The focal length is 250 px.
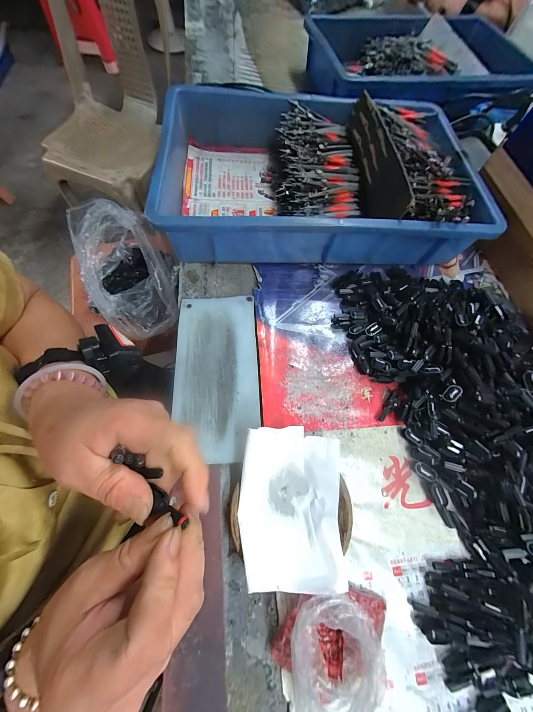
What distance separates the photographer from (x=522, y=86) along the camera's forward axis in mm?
461

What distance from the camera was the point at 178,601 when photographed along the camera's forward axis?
12.5 centimetres

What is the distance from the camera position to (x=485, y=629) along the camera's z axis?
20.2 centimetres

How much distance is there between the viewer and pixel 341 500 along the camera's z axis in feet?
0.784

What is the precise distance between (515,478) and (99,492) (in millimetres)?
358

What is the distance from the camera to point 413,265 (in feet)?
1.222

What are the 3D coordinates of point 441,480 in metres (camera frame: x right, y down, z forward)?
(0.182, 0.129, 0.259)

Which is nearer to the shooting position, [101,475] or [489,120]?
[101,475]

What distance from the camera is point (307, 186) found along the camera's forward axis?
0.339m

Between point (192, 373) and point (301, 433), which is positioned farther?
point (192, 373)

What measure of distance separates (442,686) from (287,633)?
0.451ft

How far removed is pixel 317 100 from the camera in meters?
0.399

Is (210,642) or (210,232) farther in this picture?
(210,232)

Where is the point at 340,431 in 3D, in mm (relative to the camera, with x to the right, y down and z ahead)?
(82, 84, 277)

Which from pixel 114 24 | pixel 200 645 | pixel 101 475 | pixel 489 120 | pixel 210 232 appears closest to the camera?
pixel 101 475

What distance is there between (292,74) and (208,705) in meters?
1.040

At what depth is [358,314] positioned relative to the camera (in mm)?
328

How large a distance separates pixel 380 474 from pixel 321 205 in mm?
342

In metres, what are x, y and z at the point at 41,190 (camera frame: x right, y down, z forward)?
(-1.214, -0.890, 1.347)

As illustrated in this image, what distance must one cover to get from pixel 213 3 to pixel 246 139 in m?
0.823

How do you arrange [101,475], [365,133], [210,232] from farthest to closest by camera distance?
1. [365,133]
2. [210,232]
3. [101,475]

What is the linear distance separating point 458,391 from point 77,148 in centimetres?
126.5

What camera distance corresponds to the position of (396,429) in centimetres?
28.4
